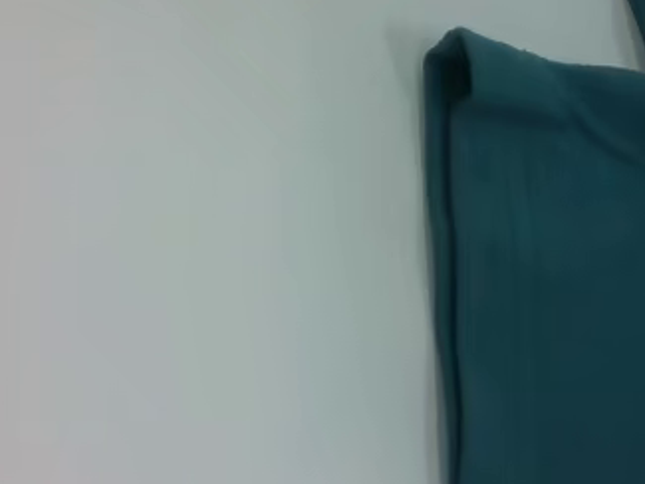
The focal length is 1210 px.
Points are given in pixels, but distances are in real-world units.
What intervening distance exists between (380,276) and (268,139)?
37 mm

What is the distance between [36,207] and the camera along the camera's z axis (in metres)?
0.222

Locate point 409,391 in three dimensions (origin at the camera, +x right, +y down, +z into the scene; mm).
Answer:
(17, 29, 234)

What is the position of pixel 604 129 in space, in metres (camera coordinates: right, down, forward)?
(0.069, -0.028, 0.292)

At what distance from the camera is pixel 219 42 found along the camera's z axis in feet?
0.853

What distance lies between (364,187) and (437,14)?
6.0 centimetres

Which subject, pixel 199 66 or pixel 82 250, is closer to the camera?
pixel 82 250

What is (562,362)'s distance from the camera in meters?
0.252

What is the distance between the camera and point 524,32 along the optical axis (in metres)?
0.304

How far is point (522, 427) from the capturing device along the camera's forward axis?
240 mm

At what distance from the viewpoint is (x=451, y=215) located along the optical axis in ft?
0.860

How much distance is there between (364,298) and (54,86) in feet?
0.237

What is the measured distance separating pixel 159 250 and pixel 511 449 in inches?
3.08

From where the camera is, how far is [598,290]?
267 millimetres

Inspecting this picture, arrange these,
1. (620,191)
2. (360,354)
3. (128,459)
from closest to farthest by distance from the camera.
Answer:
1. (128,459)
2. (360,354)
3. (620,191)

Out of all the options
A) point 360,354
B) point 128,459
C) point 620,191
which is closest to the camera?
point 128,459

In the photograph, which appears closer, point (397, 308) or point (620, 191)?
point (397, 308)

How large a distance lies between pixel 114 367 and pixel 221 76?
0.073 m

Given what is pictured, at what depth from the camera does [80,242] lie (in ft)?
0.727

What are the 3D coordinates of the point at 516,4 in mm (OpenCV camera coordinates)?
(50, -61, 308)

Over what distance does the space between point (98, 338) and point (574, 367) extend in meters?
0.101

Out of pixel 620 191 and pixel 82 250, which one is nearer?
pixel 82 250

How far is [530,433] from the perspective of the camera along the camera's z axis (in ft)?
0.786
